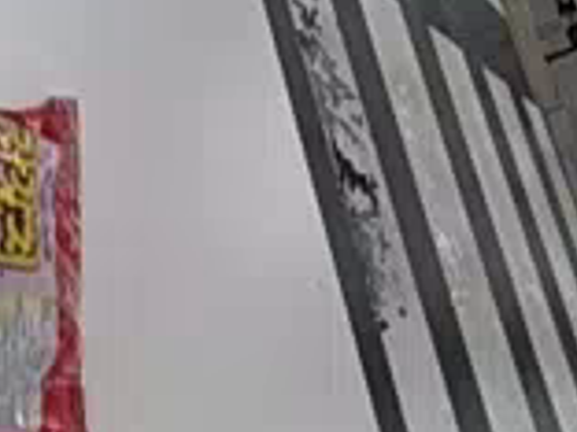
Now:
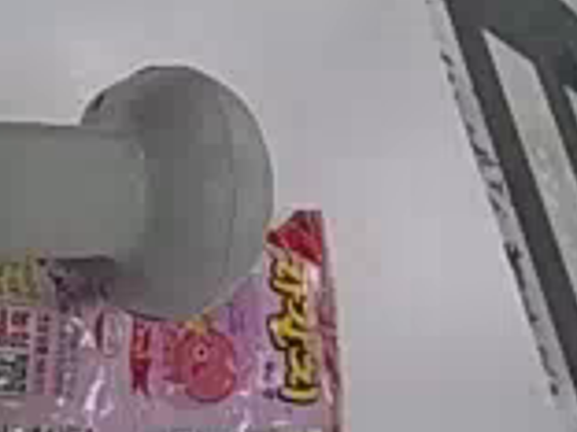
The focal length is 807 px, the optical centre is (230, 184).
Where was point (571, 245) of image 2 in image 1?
[427, 177]
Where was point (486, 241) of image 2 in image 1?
[287, 150]
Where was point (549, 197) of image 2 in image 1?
[407, 131]
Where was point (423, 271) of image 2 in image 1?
[214, 173]
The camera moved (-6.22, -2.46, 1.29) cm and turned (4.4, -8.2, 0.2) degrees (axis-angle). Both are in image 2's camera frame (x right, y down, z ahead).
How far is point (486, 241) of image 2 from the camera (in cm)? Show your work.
Same point in image 1: (287, 150)
Lens distortion: small
Corrected for the turn = (287, 150) rotated by (-4.4, 8.2, -0.2) degrees = (405, 212)
Parallax in x = 405 − 486 = -81 px
Pixels from centre = 405 − 230 = 175 px
Depth = (focal length × move right − pixels from centre × move ahead) / parallax = (807 × (-6.22) − 175 × 1.29) / (-81) = (-5019.54 − 225.75) / (-81) = -5245.29 / (-81) = 64.8 cm
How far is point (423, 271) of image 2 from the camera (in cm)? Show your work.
Same point in image 1: (214, 173)
Lens distortion: small
Corrected for the turn = (214, 173) rotated by (-4.4, 8.2, -0.2) degrees = (330, 235)
Parallax in x = 330 − 423 = -93 px
Pixels from centre = 330 − 230 = 100 px
Depth = (focal length × move right − pixels from centre × move ahead) / parallax = (807 × (-6.22) − 100 × 1.29) / (-93) = (-5019.54 − 129) / (-93) = -5148.54 / (-93) = 55.4 cm
